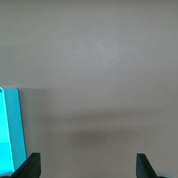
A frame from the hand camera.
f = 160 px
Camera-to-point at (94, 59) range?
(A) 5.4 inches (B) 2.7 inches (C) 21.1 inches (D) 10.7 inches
(C)
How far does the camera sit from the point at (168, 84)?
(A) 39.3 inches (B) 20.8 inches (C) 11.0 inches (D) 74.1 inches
(B)
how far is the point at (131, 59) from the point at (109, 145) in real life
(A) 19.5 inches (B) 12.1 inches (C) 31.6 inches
(B)
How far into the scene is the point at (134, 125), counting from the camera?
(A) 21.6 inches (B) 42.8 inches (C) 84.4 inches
(A)
